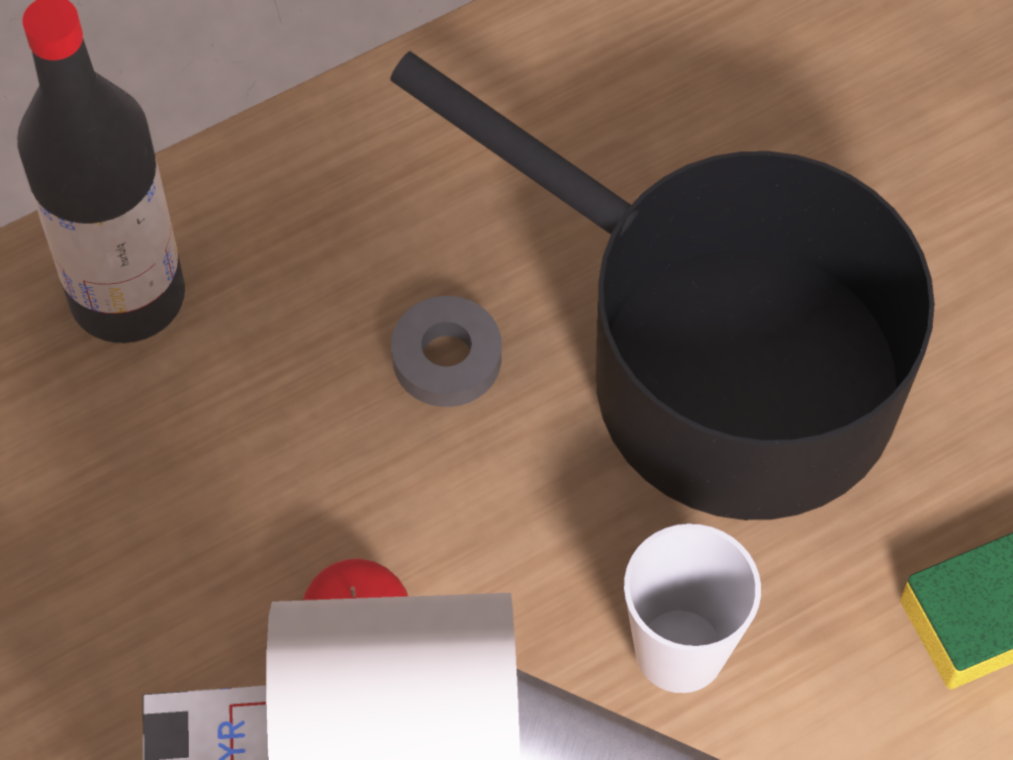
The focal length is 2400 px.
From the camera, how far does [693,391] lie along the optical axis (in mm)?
1522

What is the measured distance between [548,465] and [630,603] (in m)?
0.172

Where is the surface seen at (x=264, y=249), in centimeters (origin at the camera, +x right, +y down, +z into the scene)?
(-15.8, -8.5, 157.2)

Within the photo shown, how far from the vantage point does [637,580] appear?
138.5 cm

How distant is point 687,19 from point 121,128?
0.462 metres

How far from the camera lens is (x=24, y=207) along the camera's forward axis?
2370 mm

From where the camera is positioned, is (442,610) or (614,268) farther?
(614,268)

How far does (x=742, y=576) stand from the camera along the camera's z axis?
4.526ft

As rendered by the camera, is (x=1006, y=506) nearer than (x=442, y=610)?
No

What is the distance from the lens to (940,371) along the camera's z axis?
1.534 meters

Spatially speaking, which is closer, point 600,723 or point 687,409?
point 600,723

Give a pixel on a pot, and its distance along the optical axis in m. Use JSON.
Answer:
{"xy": [736, 316], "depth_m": 1.547}

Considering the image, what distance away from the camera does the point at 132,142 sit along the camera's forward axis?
4.516ft

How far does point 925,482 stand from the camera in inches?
59.01

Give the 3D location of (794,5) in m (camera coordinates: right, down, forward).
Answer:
(0.200, -0.259, 1.663)

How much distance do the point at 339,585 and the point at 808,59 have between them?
515 mm

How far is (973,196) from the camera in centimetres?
159.4

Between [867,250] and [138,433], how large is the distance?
18.60 inches
